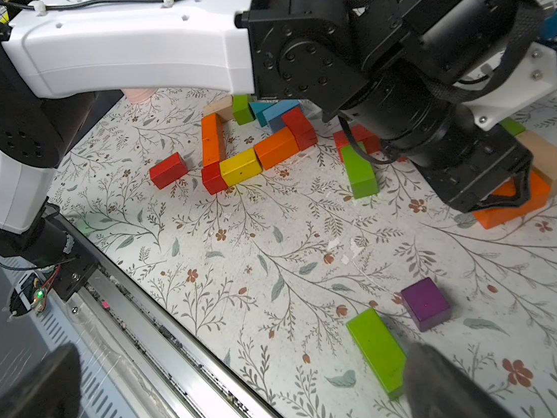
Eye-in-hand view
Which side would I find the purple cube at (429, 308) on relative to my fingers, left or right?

Right

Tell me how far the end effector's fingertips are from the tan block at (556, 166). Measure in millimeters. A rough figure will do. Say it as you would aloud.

Three hundred seventy-eight millimetres

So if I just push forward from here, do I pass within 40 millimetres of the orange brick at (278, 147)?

No

